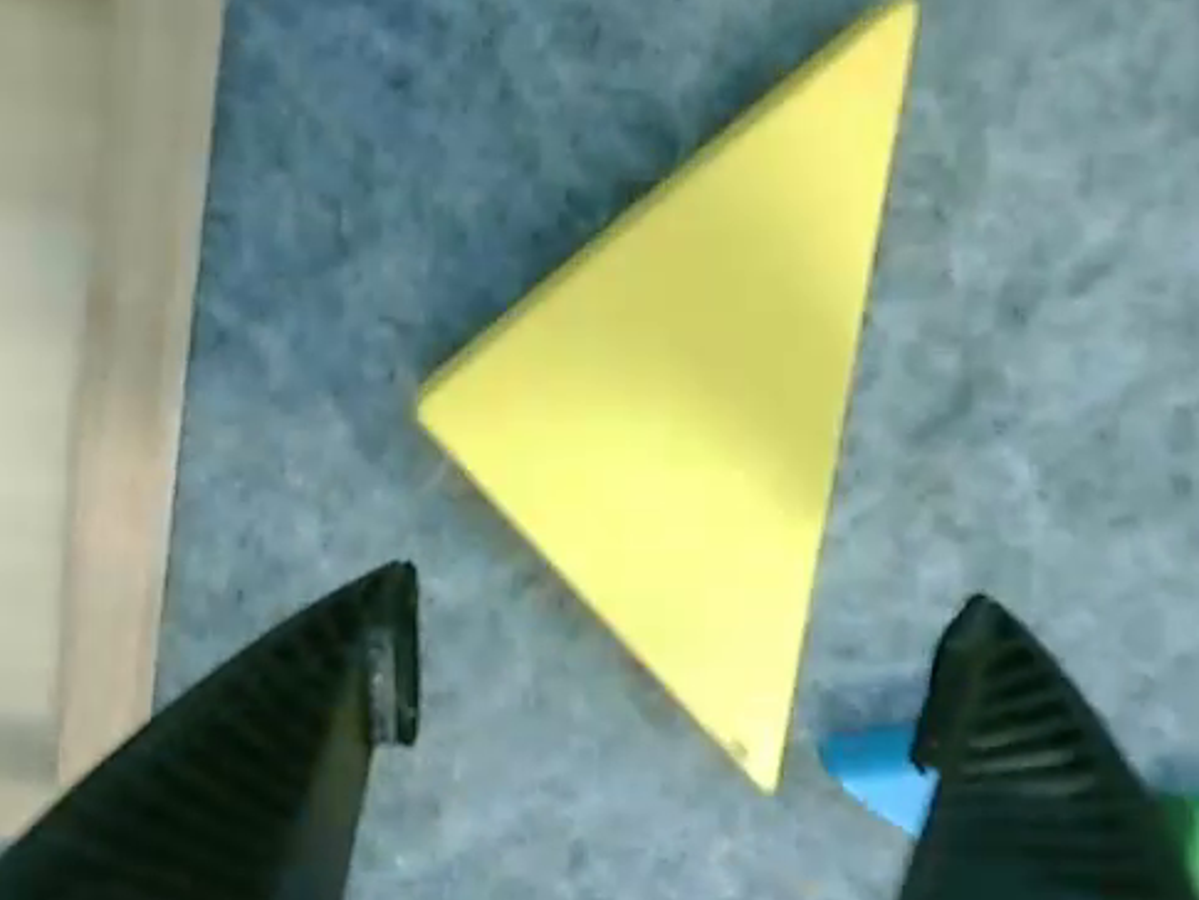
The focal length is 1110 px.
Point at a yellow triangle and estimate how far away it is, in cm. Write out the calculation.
Location: (695, 428)
Opposite edges: (487, 330), (850, 397)
Apparent span = √((850 − 487)² + (397 − 330)²) = 369 px
True span ≈ 4.2 cm
Distance from the camera = focal length × true span ÷ apparent span = 1110 × 4.2 ÷ 369 = 12.6 cm
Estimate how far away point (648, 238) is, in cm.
12.0
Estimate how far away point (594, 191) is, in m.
0.128
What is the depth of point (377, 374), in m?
0.135
